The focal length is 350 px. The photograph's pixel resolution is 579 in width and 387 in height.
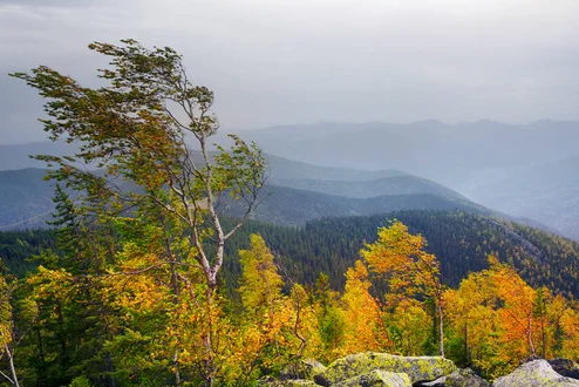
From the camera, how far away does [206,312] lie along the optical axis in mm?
13786

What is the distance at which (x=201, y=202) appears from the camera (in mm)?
19809

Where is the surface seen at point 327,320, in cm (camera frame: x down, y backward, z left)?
(1738, -4674, -518)

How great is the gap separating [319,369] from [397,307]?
1482 centimetres

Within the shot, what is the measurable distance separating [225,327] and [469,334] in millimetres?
43079

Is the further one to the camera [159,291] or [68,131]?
[159,291]

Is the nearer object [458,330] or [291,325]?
[291,325]

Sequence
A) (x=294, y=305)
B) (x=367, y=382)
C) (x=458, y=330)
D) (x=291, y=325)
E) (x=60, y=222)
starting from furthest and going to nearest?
(x=458, y=330) → (x=60, y=222) → (x=294, y=305) → (x=291, y=325) → (x=367, y=382)

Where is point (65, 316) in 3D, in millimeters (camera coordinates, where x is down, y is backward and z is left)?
(11888, -33368, 21719)

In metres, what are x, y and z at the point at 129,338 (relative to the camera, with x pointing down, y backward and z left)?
(8.10, -19.17, 8.93)

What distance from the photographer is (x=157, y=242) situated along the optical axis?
60.9 ft

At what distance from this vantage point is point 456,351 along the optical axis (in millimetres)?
44169

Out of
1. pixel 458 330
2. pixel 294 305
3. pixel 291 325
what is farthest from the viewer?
pixel 458 330

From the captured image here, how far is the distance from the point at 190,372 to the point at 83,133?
11.0 metres

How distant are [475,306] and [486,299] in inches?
171

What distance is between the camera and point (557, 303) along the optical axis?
49.5 metres

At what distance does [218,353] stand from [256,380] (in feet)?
13.8

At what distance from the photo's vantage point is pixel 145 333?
22.0m

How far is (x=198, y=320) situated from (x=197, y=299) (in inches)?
97.7

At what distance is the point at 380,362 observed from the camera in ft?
49.8

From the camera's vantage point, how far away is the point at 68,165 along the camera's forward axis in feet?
44.7

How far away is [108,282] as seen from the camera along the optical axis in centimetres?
1388
